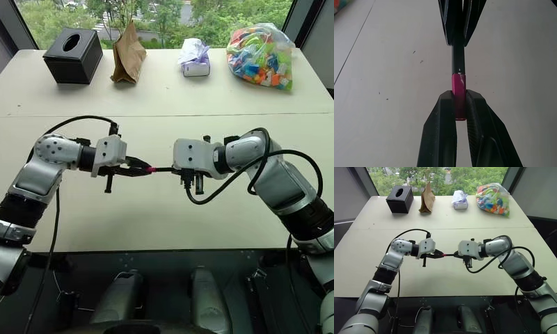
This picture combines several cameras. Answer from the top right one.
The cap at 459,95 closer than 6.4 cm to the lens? no
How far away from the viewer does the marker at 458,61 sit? approx. 10.0 cm
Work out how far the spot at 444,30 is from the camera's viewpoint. approx. 10.4 cm
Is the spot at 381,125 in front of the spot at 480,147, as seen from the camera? no
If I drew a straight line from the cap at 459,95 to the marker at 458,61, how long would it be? approx. 2.5 cm
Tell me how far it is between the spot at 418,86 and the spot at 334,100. approx. 14.8 cm
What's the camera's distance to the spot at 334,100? approx. 22.1 cm
